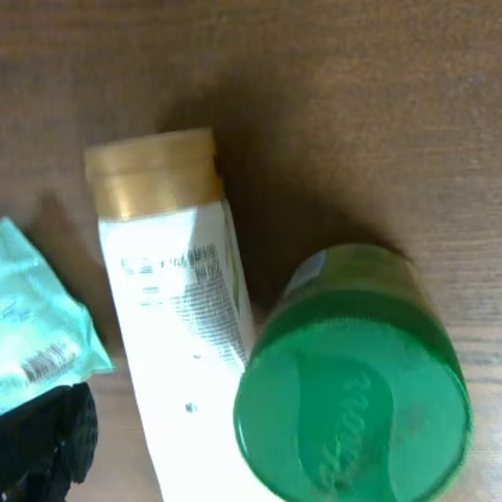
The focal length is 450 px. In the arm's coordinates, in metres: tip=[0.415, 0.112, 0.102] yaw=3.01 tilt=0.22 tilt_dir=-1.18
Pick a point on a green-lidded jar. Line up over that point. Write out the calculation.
Green-lidded jar: pixel (352, 368)
Spot straight below the gripper: (316, 358)
Gap right in the picture ~ 0.009 m
Gap up in the picture ~ -0.003 m
Picture right, in the arm's axes = (cos(yaw), sin(yaw)) = (cos(3.01), sin(3.01)) = (-0.991, 0.131)
Picture up, in the arm's axes = (-sin(yaw), cos(yaw)) = (-0.131, -0.991)
Move = gap right * picture right + gap up * picture up = 0.009 * (-0.991, 0.131) + (-0.003) * (-0.131, -0.991) = (-0.009, 0.004) m
Target = tip + move = (0.415, 0.112) + (-0.009, 0.004) = (0.406, 0.116) m
Distance to move = sqrt((-0.009)**2 + 0.004**2) = 0.010 m
Lined up before moving (within 0.02 m)? 0.010 < 0.02, so yes
